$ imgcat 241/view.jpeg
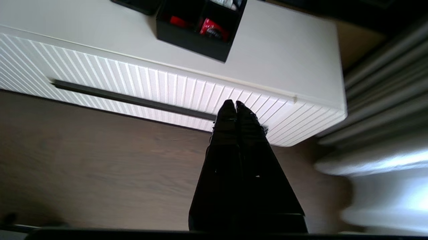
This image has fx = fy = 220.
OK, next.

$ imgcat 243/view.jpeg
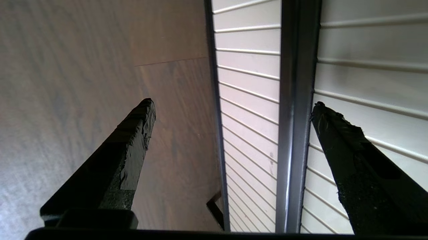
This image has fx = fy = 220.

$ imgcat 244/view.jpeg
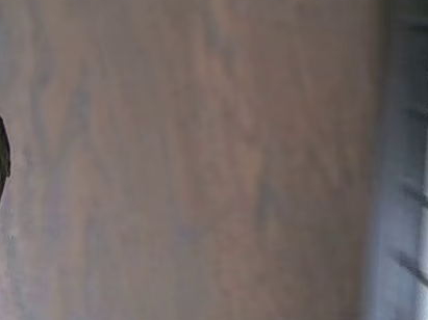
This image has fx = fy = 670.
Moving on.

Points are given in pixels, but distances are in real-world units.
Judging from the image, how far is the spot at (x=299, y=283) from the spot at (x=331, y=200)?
about 6.8 cm

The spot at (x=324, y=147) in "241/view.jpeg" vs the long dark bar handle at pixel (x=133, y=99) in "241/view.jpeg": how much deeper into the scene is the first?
about 38.4 cm

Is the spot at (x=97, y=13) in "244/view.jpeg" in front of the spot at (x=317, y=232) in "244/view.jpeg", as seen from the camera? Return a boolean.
true

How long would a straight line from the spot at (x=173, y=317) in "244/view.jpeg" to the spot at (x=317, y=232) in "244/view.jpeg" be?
about 12.0 cm

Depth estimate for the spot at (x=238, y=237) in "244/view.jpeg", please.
about 46.7 cm

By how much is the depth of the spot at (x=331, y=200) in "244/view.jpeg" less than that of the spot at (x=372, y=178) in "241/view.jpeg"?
32.4 cm

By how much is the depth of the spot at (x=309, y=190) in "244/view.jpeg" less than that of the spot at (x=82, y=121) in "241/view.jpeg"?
33.0 cm

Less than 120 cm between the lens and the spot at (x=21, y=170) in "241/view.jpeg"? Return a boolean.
true

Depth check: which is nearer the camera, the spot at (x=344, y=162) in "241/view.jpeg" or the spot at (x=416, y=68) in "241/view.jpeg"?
the spot at (x=416, y=68) in "241/view.jpeg"

